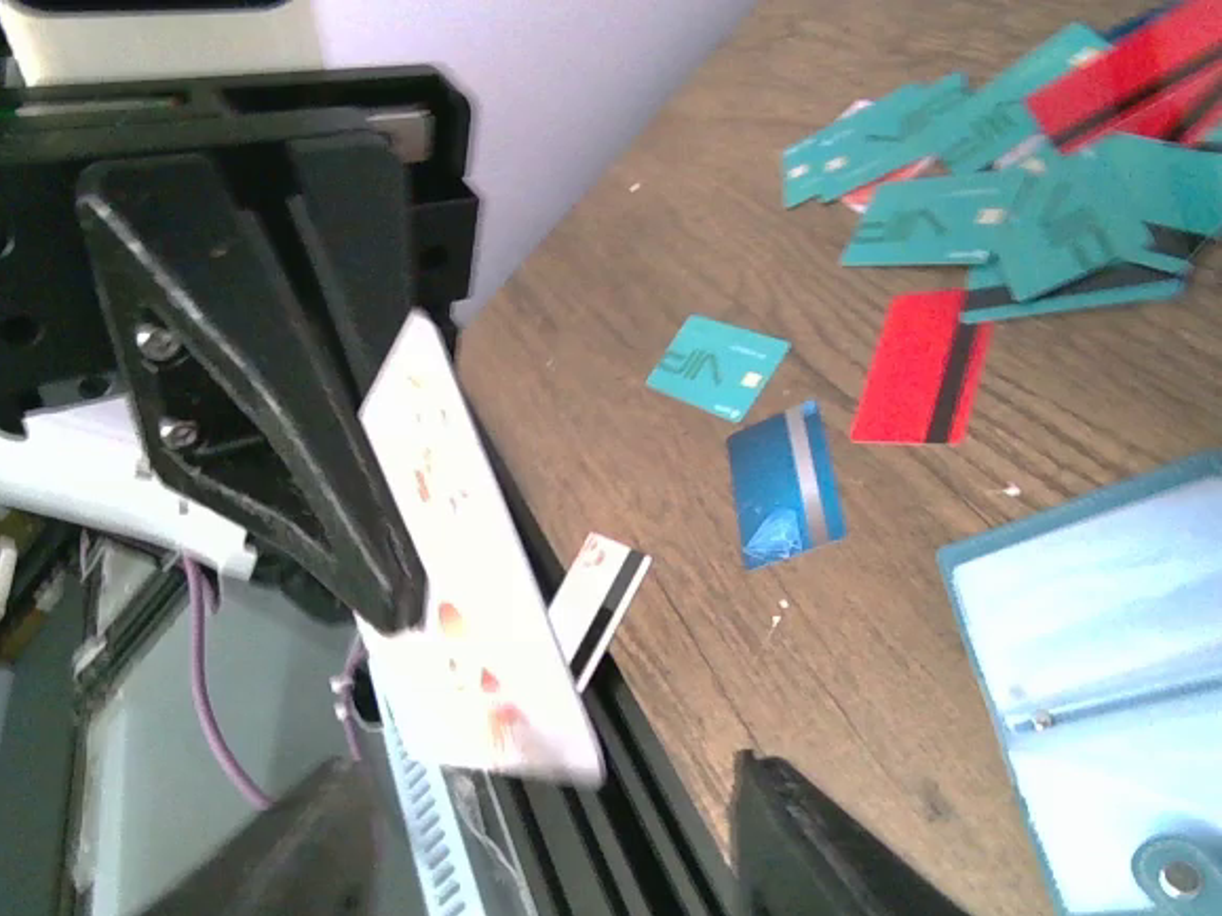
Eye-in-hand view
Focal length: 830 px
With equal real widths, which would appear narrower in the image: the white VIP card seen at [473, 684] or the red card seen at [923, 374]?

The red card.

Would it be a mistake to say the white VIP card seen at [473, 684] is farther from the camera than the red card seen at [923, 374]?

Yes.

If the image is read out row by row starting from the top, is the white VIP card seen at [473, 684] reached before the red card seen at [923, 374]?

No.

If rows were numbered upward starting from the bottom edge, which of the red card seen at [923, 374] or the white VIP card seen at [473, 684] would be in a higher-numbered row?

The red card.

